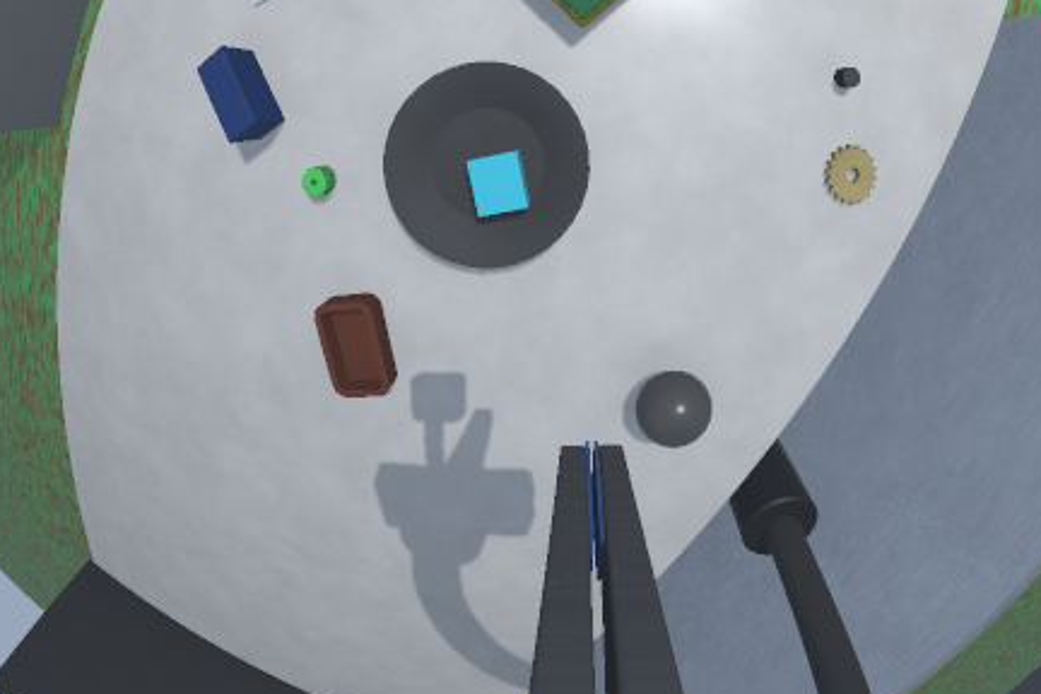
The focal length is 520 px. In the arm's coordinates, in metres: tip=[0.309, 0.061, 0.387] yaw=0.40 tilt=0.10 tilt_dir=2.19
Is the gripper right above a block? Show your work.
Block: pixel (500, 184)
Where the gripper would land: (580, 213)
Gap right in the image ≈ -0.061 m
Gap up in the image ≈ 0.028 m
Image right, in the arm's axes = (cos(yaw), sin(yaw)) = (cos(0.40), sin(0.40)) = (0.921, 0.389)
Image up, in the arm's axes = (-sin(yaw), cos(yaw)) = (-0.389, 0.921)
Move = gap right × image right + gap up × image up = -0.061 × (0.921, 0.389) + 0.028 × (-0.389, 0.921) = (-0.067, 0.002) m
Goal = tip + move = (0.309, 0.061) + (-0.067, 0.002) = (0.242, 0.063) m
Distance to move = √((-0.067)² + 0.002²) = 0.067 m
Lined up (within 0.02 m)? 0.067 ≥ 0.02, so no
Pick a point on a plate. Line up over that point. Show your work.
Plate: pixel (478, 128)
Where the gripper would land: (580, 213)
Gap right in the image ≈ -0.080 m
Gap up in the image ≈ 0.070 m
Image right, in the arm's axes = (cos(yaw), sin(yaw)) = (cos(0.40), sin(0.40)) = (0.921, 0.389)
Image up, in the arm's axes = (-sin(yaw), cos(yaw)) = (-0.389, 0.921)
Move = gap right × image right + gap up × image up = -0.080 × (0.921, 0.389) + 0.070 × (-0.389, 0.921) = (-0.101, 0.033) m
Goal = tip + move = (0.309, 0.061) + (-0.101, 0.033) = (0.208, 0.094) m
Distance to move = √((-0.101)² + 0.033²) = 0.106 m
Already lined up (within 0.02 m)? 0.106 ≥ 0.02, so no
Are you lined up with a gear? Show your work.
Gear: pixel (319, 181)
Where the gripper would land: (580, 213)
Gap right in the image ≈ -0.214 m
Gap up in the image ≈ 0.036 m
Image right, in the arm's axes = (cos(yaw), sin(yaw)) = (cos(0.40), sin(0.40)) = (0.921, 0.389)
Image up, in the arm's axes = (-sin(yaw), cos(yaw)) = (-0.389, 0.921)
Move = gap right × image right + gap up × image up = -0.214 × (0.921, 0.389) + 0.036 × (-0.389, 0.921) = (-0.211, -0.050) m
Goal = tip + move = (0.309, 0.061) + (-0.211, -0.050) = (0.098, 0.011) m
Distance to move = √((-0.211)² + (-0.050)²) = 0.217 m
Lined up (within 0.02 m)? 0.217 ≥ 0.02, so no
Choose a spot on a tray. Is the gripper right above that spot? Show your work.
Tray: pixel (355, 345)
Where the gripper would land: (580, 213)
Gap right in the image ≈ -0.207 m
Gap up in the image ≈ -0.118 m
Image right, in the arm's axes = (cos(yaw), sin(yaw)) = (cos(0.40), sin(0.40)) = (0.921, 0.389)
Image up, in the arm's axes = (-sin(yaw), cos(yaw)) = (-0.389, 0.921)
Move = gap right × image right + gap up × image up = -0.207 × (0.921, 0.389) + (-0.118) × (-0.389, 0.921) = (-0.145, -0.189) m
Goal = tip + move = (0.309, 0.061) + (-0.145, -0.189) = (0.164, -0.128) m
Distance to move = √((-0.145)² + (-0.189)²) = 0.238 m
Lined up (within 0.02 m)? 0.238 ≥ 0.02, so no
